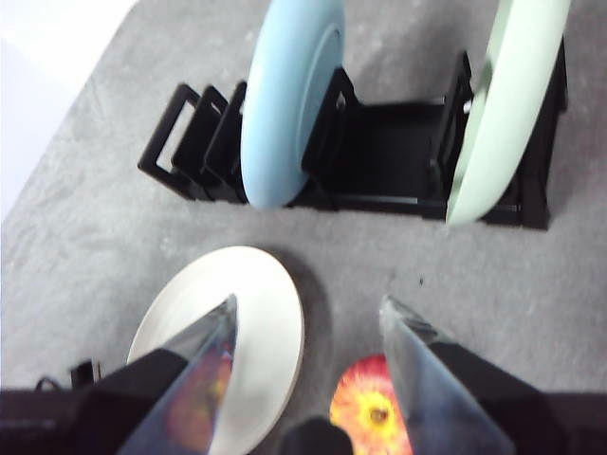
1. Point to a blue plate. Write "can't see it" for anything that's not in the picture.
(288, 104)
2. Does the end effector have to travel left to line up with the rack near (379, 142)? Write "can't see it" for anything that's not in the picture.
No
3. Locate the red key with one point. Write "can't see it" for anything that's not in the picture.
can't see it
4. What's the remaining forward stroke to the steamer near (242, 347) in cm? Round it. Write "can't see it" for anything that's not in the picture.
can't see it
